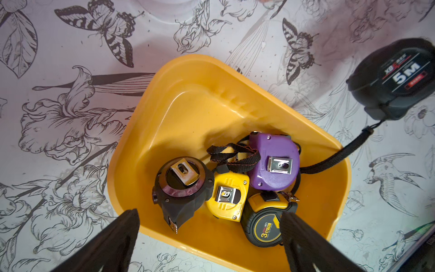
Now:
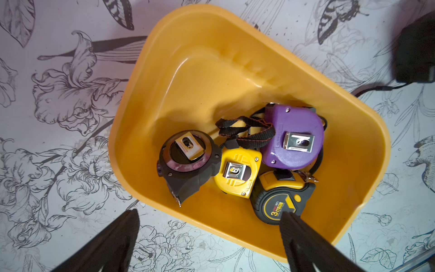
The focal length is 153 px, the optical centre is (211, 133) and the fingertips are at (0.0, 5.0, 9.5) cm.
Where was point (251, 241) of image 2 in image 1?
[245, 265]
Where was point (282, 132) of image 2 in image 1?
[266, 156]
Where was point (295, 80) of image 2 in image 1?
[272, 113]
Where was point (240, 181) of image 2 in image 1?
[231, 204]
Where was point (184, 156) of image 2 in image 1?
[179, 181]
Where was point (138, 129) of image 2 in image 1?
[134, 157]
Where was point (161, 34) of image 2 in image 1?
[165, 74]
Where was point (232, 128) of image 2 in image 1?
[222, 154]
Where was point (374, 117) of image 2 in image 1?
[336, 144]
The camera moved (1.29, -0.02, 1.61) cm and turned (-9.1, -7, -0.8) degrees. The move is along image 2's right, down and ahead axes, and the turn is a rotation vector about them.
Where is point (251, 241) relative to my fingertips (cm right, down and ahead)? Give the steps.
In image 1: (245, 265)
Lens distortion: small
With the camera's turn undone = (245, 265) rotated by (9.1, 7, 0.8) degrees = (259, 231)
Shift in y = 231 - 241 = -10 px
Pixels from centre = 231 - 133 = 98 px
Depth = (focal length · move down - pixels from centre · move ahead) / shift = (153 · (-0.02) - 98 · 1.61) / (-10) = (-3.06 - 157.78) / (-10) = -160.84 / (-10) = 16.1 cm
Right of the camera ≈ 4.3 cm
Down from the camera ≈ 10.6 cm
From the fingertips = (right, down, depth) - fingertips = (4.3, 10.6, 16.1) - (0.0, 5.0, 9.5) = (4.3, 5.6, 6.6) cm
Would closing now pinch that exact spot? no
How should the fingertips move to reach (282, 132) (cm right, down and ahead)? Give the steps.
In image 1: (266, 156)
Lens distortion: small
With the camera's turn undone = (266, 156) rotated by (9.1, 7, 0.8) degrees = (287, 133)
Shift in x = 287 - 282 = 5 px, too small to triangulate
Depth ≈ 16.6 cm
Right of the camera = (x - centre x) · depth / focal length = (282 - 211) · 16.6 / 153 = 7.7 cm
Down from the camera = (y - centre y) · depth / focal length = (132 - 133) · 16.6 / 153 = -0.1 cm
From the fingertips = (right, down, depth) - fingertips = (7.7, -0.1, 16.6) - (0.0, 5.0, 9.5) = (7.7, -5.1, 7.1) cm
Would closing now pinch that exact spot? no
